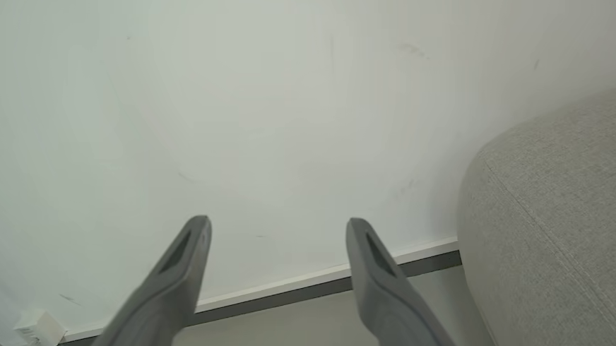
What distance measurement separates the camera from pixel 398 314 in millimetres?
77

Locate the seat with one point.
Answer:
[608,241]

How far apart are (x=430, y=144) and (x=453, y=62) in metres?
0.128

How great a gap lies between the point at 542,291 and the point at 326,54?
39.9 centimetres

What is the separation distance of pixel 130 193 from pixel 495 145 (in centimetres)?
61.1

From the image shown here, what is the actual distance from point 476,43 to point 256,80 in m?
0.321

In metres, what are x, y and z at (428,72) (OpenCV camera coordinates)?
(0.175, -0.147, 0.537)

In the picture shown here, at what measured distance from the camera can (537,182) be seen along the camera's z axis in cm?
34.1

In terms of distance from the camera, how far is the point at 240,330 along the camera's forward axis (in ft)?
2.463

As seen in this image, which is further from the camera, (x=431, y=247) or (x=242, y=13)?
(x=431, y=247)

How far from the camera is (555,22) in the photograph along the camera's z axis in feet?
1.646

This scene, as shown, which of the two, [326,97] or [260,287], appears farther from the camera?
[260,287]

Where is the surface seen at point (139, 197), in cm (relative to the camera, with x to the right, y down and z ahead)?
(-33.0, 4.7, 65.0)

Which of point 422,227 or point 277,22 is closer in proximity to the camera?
point 277,22

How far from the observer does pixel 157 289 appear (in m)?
0.076

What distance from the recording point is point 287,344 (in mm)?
678

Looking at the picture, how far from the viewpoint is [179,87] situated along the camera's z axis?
1.813 ft

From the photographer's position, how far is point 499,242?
0.353m
